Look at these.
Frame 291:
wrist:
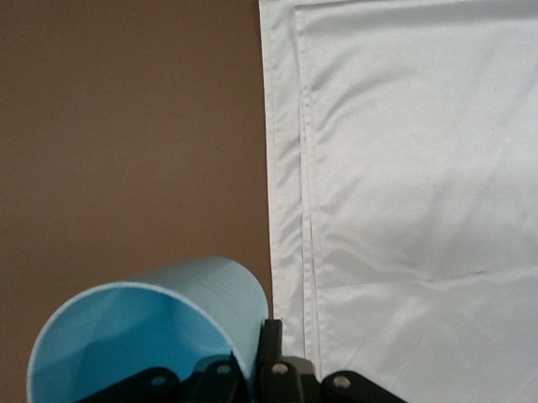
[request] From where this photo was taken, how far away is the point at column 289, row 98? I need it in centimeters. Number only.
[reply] 47
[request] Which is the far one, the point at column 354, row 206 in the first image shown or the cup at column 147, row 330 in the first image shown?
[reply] point at column 354, row 206 in the first image shown
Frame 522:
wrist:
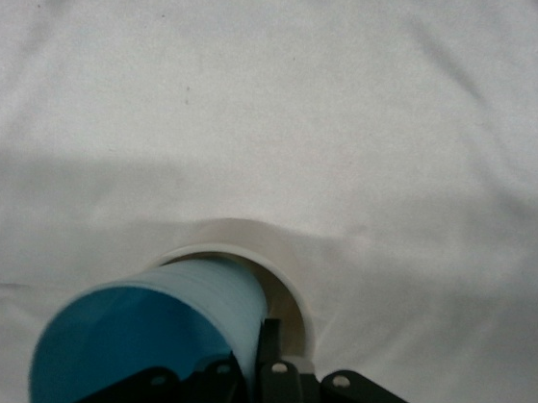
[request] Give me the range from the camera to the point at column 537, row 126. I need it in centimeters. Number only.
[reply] 23
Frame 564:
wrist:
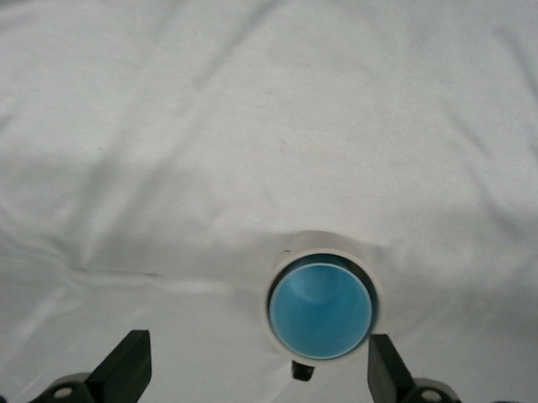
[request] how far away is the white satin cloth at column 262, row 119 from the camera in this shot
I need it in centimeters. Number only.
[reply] 35
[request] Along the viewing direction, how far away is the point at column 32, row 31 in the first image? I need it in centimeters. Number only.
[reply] 48
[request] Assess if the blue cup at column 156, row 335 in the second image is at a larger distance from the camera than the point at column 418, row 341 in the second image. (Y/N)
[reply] N
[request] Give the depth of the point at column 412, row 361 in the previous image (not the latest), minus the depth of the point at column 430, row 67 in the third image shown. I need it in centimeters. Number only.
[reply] -7
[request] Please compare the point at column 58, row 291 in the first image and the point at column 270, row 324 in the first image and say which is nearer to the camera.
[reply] point at column 270, row 324 in the first image
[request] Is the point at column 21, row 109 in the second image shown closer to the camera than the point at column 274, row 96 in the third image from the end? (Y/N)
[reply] Y
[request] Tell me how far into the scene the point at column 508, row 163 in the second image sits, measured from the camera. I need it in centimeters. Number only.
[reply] 24
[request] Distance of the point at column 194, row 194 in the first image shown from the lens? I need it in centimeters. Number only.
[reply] 49
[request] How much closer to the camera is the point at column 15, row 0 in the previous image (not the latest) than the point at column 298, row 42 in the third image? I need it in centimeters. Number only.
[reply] 10
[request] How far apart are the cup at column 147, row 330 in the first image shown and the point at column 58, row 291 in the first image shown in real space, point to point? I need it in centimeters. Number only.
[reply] 40
